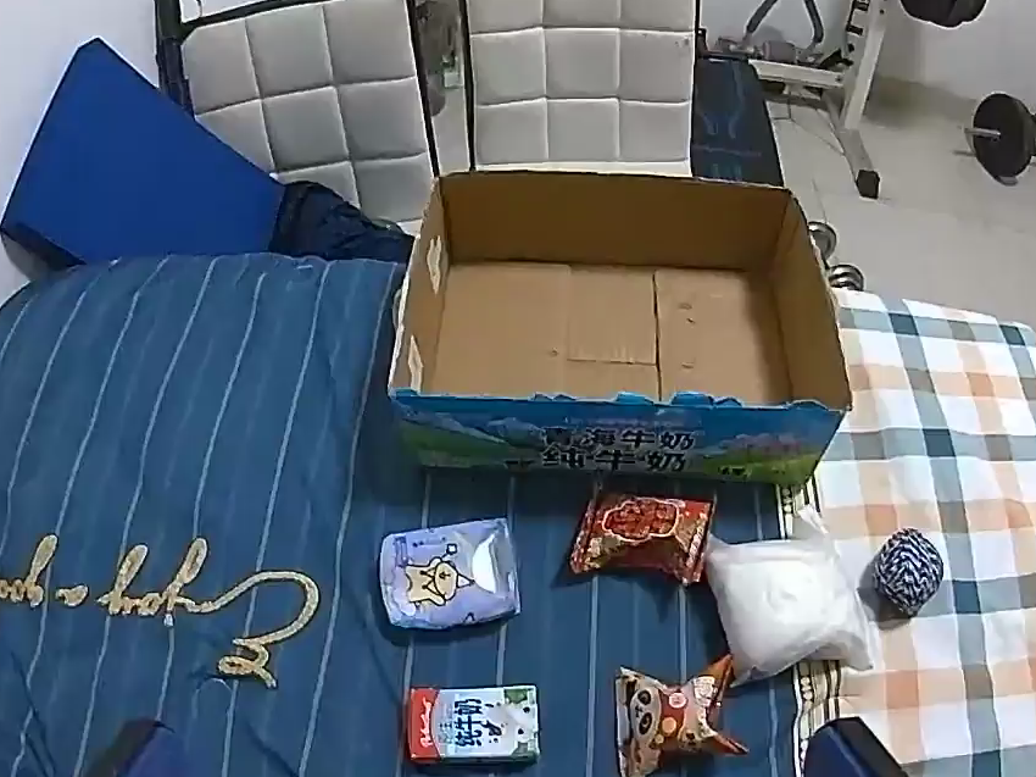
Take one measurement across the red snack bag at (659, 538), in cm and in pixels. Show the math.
Real size ≈ 9.6 cm
Edges: (578, 530), (705, 543)
Size in the image = √((705 - 578)² + (543 - 530)²) = 128 px
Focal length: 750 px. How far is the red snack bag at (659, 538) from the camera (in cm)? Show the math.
Distance from the camera = focal length · real size / size in the image = 750 · 9.6 / 128 = 56.2 cm
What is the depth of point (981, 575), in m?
0.535
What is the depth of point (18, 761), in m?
0.492
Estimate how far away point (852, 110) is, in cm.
187.5
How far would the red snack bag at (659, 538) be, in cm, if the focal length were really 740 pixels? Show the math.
Distance from the camera = focal length · real size / size in the image = 740 · 9.6 / 128 = 55.5 cm
